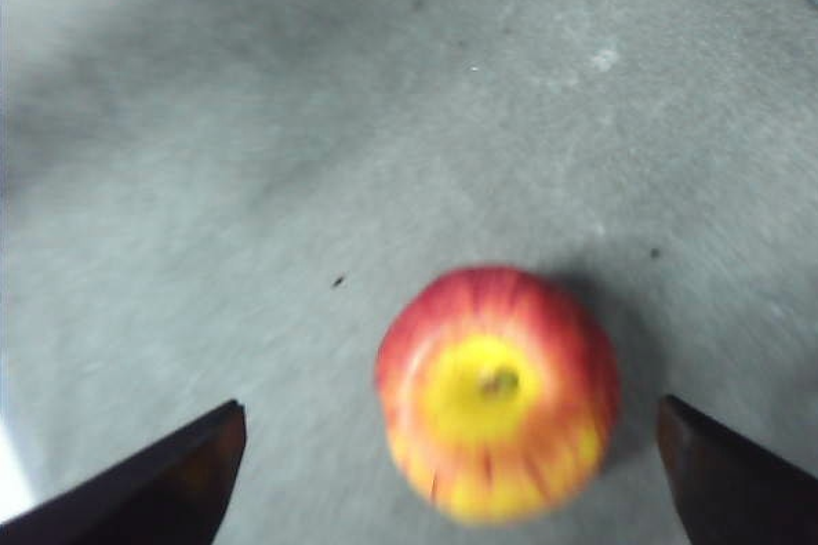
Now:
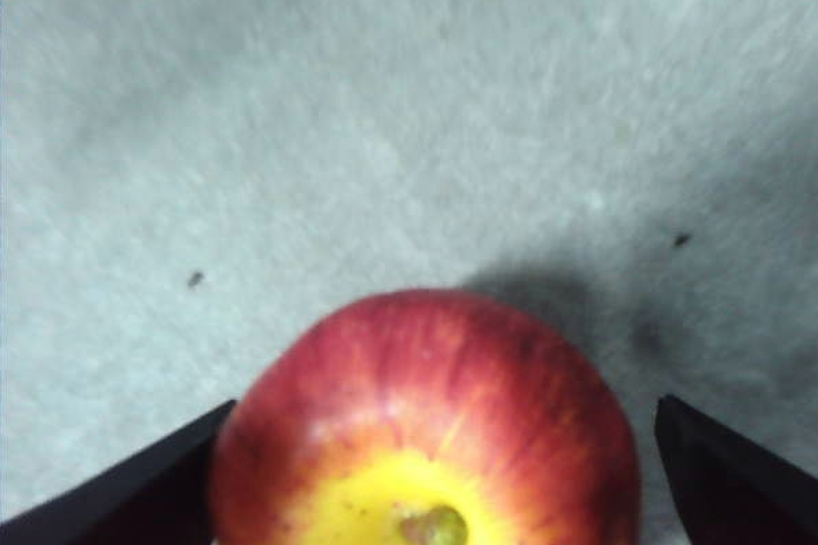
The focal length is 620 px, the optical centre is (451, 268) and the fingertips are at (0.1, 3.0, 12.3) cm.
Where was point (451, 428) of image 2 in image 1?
[510, 322]
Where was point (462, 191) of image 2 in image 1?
[514, 224]
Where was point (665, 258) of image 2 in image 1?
[644, 265]
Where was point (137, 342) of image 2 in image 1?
[297, 323]
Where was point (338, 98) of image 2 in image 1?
[435, 166]
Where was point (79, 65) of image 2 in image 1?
[267, 145]
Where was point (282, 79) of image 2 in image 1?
[399, 154]
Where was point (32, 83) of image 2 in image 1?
[233, 157]
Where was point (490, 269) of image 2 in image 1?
[532, 272]
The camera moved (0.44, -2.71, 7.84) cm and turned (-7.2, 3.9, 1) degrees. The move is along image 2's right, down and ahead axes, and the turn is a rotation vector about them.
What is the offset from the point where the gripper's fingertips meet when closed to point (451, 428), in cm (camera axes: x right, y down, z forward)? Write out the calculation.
In image 1: (510, 322)
Lens distortion: small
With the camera's turn undone = (510, 322) rotated by (7.2, -3.9, -1) degrees = (468, 243)
Shift in y = 243 − 428 = -185 px
Pixels from centre = 243 − 268 = -25 px
Depth = (focal length × move down − pixels from centre × move ahead) / shift = (620 × (-2.71) − (-25) × 7.84) / (-185) = (-1680.2 − (-196)) / (-185) = -1484.2 / (-185) = 8.0 cm
Right of the camera = (x − centre x) × depth / focal length = (451 − 451) × 8.0 / 620 = 0.0 cm
Down from the camera = (y − centre y) × depth / focal length = (428 − 268) × 8.0 / 620 = 2.1 cm
From the fingertips = (right, down, depth) − fingertips = (0.0, 2.1, 8.0) − (0.1, 3.0, 12.3) = (-0.1, -0.9, -4.3) cm
Between the fingers? no
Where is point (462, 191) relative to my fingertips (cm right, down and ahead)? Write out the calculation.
In image 1: (514, 224)
Lens distortion: small
With the camera's turn undone = (514, 224) rotated by (7.2, -3.9, -1) degrees = (471, 144)
Shift in y = 144 − 191 = -47 px
Pixels from centre = 144 − 268 = -124 px
Depth = (focal length × move down − pixels from centre × move ahead) / shift = (620 × (-2.71) − (-124) × 7.84) / (-47) = (-1680.2 − (-972.16)) / (-47) = -708.04 / (-47) = 15.1 cm
Right of the camera = (x − centre x) × depth / focal length = (462 − 451) × 15.1 / 620 = 0.3 cm
Down from the camera = (y − centre y) × depth / focal length = (191 − 268) × 15.1 / 620 = -1.9 cm
From the fingertips = (right, down, depth) − fingertips = (0.3, -1.9, 15.1) − (0.1, 3.0, 12.3) = (0.2, -4.9, 2.8) cm
Between the fingers? no
